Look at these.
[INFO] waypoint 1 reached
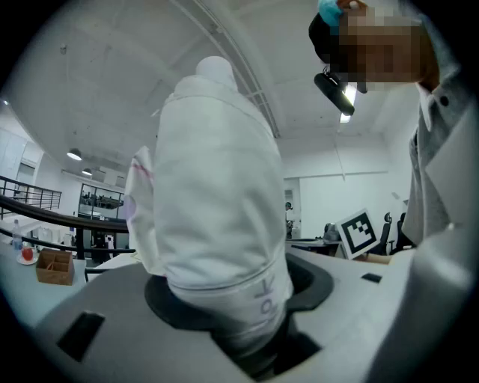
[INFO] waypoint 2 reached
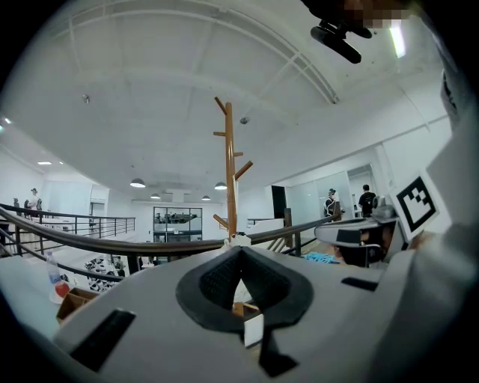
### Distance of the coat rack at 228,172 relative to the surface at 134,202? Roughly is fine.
About 783 centimeters.

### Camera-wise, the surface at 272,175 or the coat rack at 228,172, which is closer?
The coat rack at 228,172.

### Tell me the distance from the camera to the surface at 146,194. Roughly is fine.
About 527 centimeters.

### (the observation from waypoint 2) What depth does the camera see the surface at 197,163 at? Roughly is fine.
About 445 centimeters.

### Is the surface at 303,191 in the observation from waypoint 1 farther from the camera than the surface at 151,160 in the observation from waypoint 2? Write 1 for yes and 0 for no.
0

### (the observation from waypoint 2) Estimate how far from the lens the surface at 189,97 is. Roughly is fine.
About 198 centimeters.

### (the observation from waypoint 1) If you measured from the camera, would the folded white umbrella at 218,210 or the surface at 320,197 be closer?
The folded white umbrella at 218,210.

